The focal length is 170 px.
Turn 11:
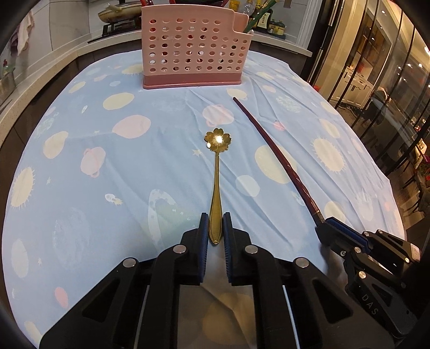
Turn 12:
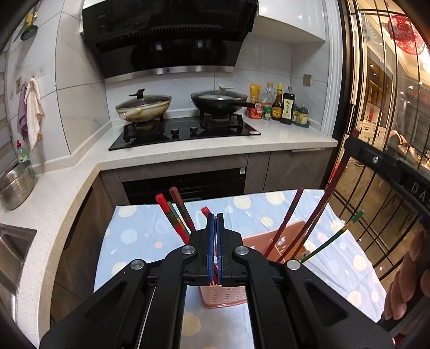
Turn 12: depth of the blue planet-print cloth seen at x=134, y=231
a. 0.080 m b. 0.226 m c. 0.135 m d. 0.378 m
d
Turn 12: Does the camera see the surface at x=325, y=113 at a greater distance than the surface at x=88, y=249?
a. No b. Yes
b
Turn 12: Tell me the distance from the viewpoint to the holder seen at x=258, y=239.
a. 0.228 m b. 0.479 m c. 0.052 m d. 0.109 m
a
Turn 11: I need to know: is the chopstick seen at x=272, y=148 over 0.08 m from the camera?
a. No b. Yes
b
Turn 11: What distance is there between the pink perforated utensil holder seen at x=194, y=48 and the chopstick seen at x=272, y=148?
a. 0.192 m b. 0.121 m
a
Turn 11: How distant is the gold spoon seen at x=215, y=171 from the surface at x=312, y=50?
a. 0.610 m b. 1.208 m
b
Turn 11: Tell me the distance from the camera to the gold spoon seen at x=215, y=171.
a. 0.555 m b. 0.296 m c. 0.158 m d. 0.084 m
c
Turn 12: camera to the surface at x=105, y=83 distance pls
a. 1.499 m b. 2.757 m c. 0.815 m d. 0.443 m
c
